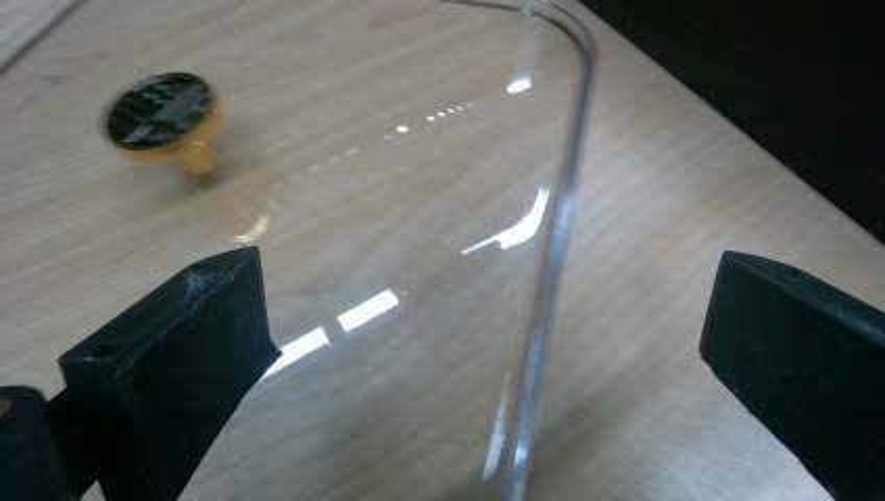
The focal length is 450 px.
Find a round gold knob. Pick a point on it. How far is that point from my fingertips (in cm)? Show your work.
Where the fingertips would meet: pixel (481, 280), depth ≈ 11.4 cm
Round gold knob: pixel (163, 113), depth ≈ 13.3 cm
Forward = object depth - fingertip depth = 13.3 - 11.4 = 1.9 cm
Right of the fingertips ≈ -9.2 cm
Down from the fingertips ≈ -4.8 cm
Straight-line distance = √(forward² + right² + down²) = √(1.9² + (-9.2)² + (-4.8)²) = 10.5 cm
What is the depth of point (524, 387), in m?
0.124
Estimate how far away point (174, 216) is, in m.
0.156
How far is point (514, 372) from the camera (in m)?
0.126
